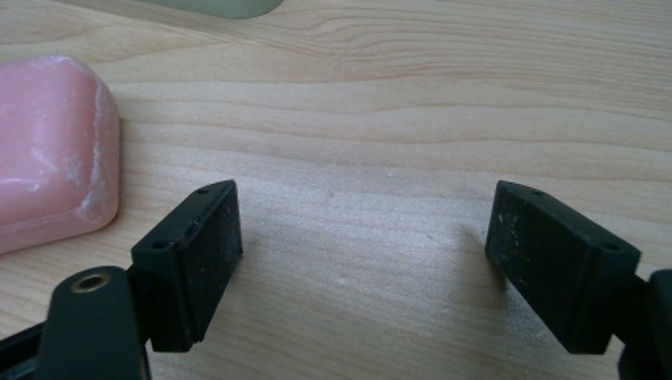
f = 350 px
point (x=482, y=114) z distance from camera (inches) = 5.1
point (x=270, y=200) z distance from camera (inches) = 4.4
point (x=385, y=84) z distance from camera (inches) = 5.3
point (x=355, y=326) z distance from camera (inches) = 3.7
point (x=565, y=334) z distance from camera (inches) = 2.6
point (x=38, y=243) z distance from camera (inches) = 3.9
